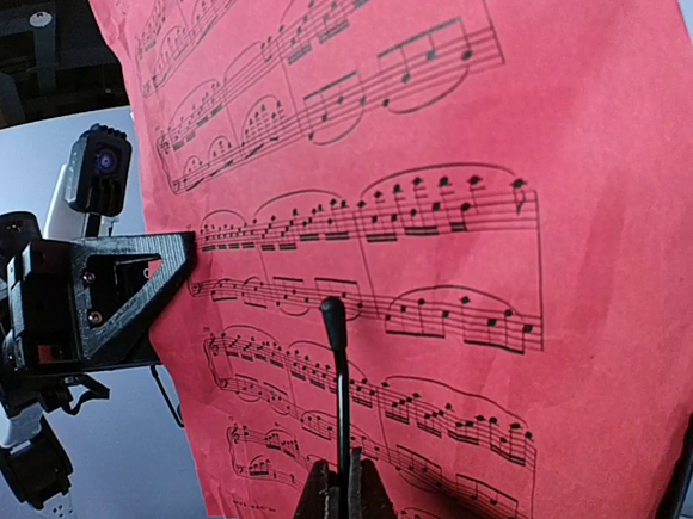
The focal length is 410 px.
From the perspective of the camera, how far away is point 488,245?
0.248ft

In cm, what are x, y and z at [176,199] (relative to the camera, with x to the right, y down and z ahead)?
(-7.4, -2.6, 16.5)

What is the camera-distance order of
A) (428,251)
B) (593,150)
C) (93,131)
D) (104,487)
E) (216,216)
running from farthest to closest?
(104,487), (93,131), (216,216), (428,251), (593,150)

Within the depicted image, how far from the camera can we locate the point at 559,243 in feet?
0.211

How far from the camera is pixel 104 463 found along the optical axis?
67.1 cm

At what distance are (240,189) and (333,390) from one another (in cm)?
7.1

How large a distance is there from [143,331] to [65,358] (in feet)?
0.162

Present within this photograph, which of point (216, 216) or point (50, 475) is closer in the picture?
point (216, 216)

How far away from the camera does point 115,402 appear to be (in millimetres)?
703

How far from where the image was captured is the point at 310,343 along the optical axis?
124mm

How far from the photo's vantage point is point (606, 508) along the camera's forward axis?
0.060 meters

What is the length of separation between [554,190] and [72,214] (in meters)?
0.241

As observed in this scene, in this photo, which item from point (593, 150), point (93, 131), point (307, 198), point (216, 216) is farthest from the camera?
point (93, 131)

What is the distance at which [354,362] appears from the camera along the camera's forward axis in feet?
0.364

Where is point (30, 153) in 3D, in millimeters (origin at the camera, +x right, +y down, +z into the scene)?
(-618, -213, 613)

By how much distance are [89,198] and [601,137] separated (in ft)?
0.772

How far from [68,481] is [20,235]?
391mm

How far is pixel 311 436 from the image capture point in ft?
0.455

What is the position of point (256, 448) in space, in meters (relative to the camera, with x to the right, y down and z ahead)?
(-0.041, 0.086, 0.169)

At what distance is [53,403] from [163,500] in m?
0.691

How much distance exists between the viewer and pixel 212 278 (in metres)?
0.158

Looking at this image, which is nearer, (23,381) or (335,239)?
(335,239)

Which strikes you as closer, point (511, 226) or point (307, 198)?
point (511, 226)
